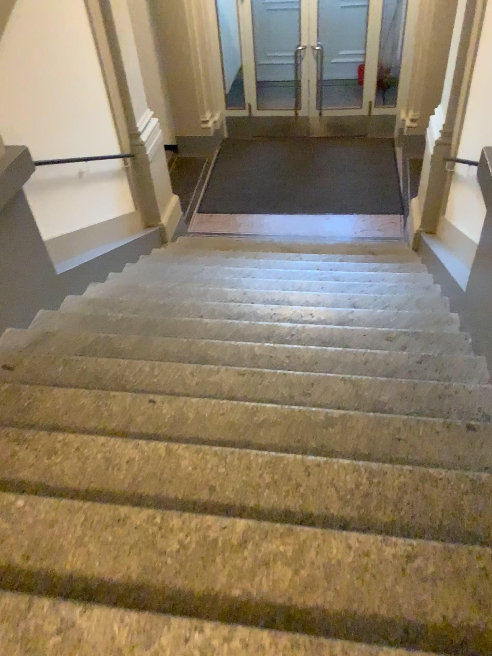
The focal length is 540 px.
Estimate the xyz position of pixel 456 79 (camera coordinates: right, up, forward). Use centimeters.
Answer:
(166, 190, 427)

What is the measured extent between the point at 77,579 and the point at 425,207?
14.0 ft

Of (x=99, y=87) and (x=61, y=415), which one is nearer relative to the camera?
(x=61, y=415)

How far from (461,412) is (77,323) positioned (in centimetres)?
224

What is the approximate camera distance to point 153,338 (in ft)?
10.0

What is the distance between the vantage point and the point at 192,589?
4.66 ft

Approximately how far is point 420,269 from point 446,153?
98cm

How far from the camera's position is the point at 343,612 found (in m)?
1.37

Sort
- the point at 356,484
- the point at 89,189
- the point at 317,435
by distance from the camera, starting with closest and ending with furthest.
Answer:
the point at 356,484 → the point at 317,435 → the point at 89,189

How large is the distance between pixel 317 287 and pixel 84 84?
2416mm

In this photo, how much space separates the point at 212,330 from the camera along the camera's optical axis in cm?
319

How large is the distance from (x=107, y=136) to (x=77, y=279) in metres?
1.49

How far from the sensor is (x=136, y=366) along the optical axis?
8.84 ft

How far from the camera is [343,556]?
1452mm

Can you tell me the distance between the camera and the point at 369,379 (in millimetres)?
2600

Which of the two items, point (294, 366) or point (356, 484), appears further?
point (294, 366)

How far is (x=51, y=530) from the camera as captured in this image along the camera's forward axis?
1.57 meters

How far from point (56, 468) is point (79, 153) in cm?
305

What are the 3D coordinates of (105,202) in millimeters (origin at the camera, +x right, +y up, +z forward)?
(-1215, 1030, 4715)

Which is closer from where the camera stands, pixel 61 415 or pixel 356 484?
pixel 356 484

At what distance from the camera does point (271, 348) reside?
295 cm

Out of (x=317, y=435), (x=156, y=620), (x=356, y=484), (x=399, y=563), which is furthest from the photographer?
(x=317, y=435)

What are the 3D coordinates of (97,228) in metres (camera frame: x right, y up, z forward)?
(-1.24, 0.78, 4.55)
